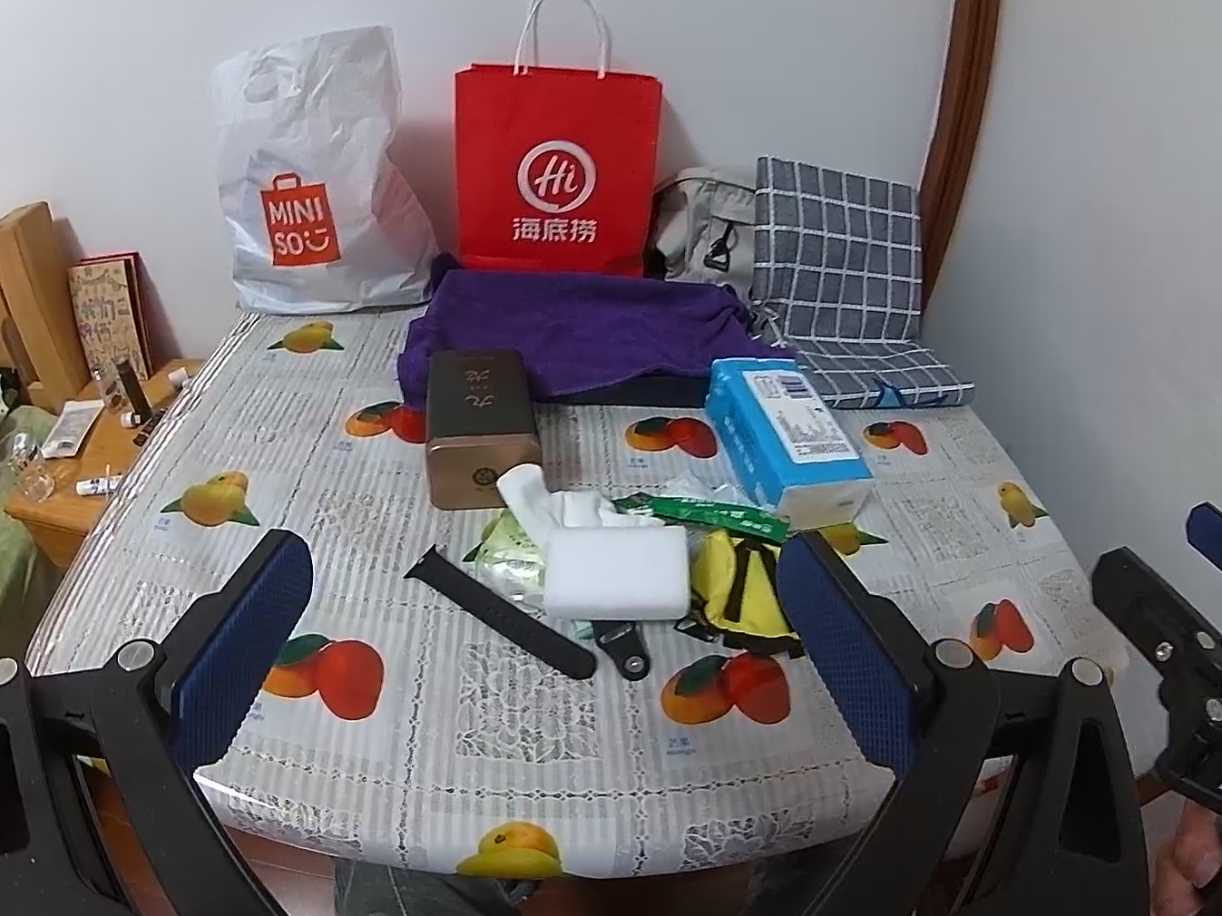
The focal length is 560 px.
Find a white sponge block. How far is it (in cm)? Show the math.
Pixel: (618, 575)
Opposite edges: (545, 573), (689, 573)
Apparent size = 689 - 545 = 144 px
Real size ~ 8.0 cm
Depth = focal length * real size / apparent size = 560 * 8.0 / 144 = 31.1 cm
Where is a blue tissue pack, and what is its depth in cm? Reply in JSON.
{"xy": [794, 460], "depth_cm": 37.7}
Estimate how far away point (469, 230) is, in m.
0.640
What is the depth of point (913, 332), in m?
0.634
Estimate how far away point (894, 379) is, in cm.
53.7
